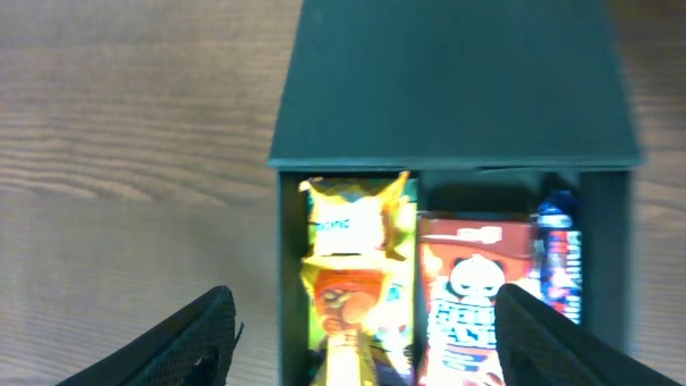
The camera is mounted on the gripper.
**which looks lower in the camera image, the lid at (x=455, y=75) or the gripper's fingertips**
The gripper's fingertips

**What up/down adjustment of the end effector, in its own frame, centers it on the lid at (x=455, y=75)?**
Up: 0.037 m

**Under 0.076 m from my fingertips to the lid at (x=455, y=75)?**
No

